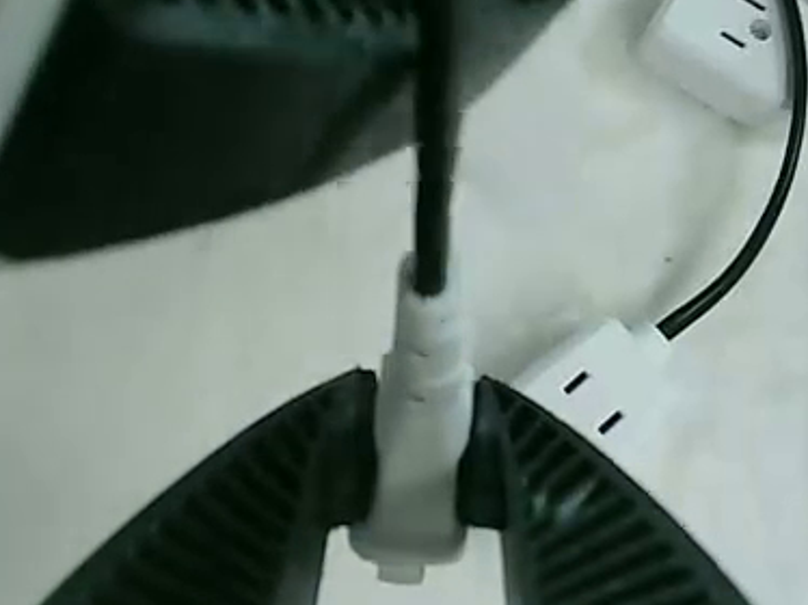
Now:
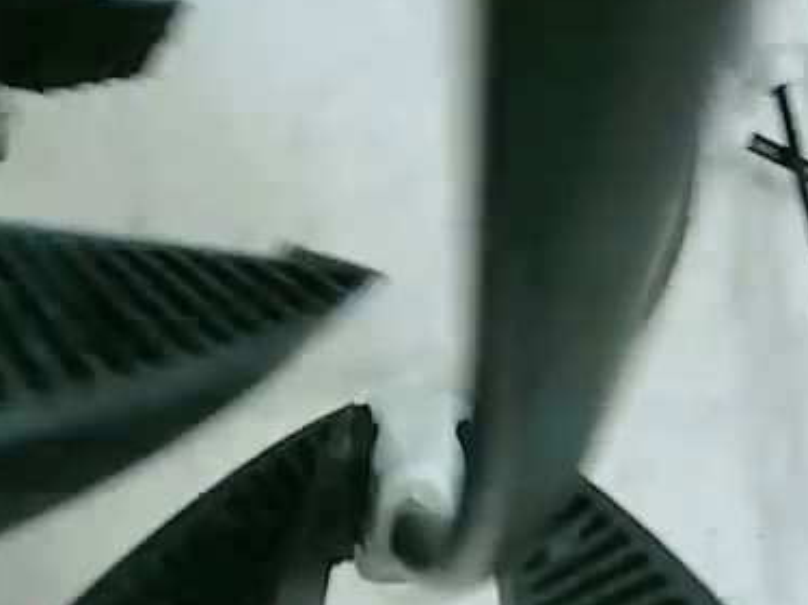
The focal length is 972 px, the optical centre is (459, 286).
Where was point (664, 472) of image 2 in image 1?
[729, 440]
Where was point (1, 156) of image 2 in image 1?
hidden
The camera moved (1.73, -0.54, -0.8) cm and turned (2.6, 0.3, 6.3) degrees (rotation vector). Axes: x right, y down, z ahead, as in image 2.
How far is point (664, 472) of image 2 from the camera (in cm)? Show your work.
In image 1: (729, 440)
Lens distortion: small
With the camera's turn undone = (729, 440) rotated by (-2.6, -0.3, -6.3) degrees = (743, 455)
Parallax in x = 743 - 664 = 79 px
Pixels from centre = 743 - 459 = 284 px
Depth = (focal length × move right - pixels from centre × move ahead) / parallax = (972 × 1.73 - 284 × (-0.8)) / 79 = (1681.56 - (-227.2)) / 79 = 1908.76 / 79 = 24.2 cm
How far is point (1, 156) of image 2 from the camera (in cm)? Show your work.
In image 1: hidden, so can't triangulate
Depth by eye ≈ 25.2 cm
